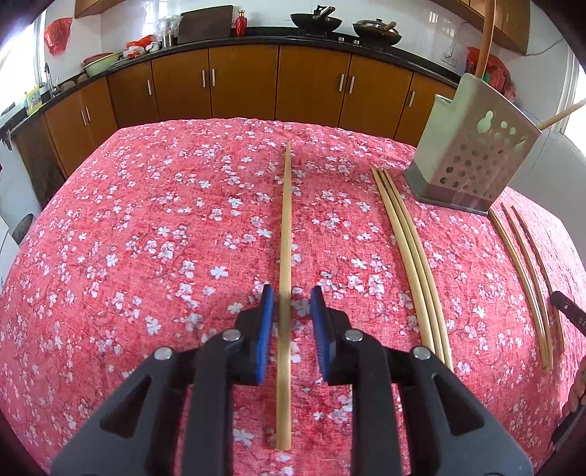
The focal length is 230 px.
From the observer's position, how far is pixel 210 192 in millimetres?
186

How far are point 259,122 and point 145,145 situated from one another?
16.1cm

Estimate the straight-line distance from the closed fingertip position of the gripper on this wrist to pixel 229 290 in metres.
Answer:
0.038

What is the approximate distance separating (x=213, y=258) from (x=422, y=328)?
0.147m

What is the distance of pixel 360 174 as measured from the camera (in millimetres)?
223

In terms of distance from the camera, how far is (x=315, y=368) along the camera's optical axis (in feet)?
0.349

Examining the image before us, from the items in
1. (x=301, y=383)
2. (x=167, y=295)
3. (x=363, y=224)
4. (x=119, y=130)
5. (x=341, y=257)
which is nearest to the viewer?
(x=301, y=383)

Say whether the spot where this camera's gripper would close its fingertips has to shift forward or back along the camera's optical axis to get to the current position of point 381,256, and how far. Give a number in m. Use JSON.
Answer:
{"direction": "forward", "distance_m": 0.028}

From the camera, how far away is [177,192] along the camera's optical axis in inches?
7.18

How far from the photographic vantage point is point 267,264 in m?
0.146

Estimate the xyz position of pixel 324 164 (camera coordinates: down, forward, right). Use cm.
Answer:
(-7.8, 22.7, 3.4)

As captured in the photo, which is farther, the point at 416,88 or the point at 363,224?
the point at 416,88

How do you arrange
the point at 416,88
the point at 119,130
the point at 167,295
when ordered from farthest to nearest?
the point at 416,88, the point at 119,130, the point at 167,295

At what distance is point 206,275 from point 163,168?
0.483 feet

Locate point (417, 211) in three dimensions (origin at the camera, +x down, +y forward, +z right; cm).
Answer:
(-2.8, 19.9, 12.5)

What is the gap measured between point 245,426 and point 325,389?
0.047 m

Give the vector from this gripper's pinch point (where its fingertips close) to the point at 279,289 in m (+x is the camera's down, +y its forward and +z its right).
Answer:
(-0.004, 0.002, -0.007)

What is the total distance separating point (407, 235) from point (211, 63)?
1.312 m

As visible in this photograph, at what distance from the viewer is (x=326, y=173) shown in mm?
218

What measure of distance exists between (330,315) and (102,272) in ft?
0.531

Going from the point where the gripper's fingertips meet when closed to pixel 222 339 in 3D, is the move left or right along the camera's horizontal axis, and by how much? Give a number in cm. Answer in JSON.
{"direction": "left", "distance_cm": 2.5}

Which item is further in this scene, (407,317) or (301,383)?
(407,317)

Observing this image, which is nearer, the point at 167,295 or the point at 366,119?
the point at 167,295

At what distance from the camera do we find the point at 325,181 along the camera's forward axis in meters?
0.209

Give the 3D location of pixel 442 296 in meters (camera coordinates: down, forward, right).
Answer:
(0.043, 0.140, 0.115)

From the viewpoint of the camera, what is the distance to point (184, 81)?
0.951 meters

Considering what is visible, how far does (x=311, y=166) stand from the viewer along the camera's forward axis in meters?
0.224
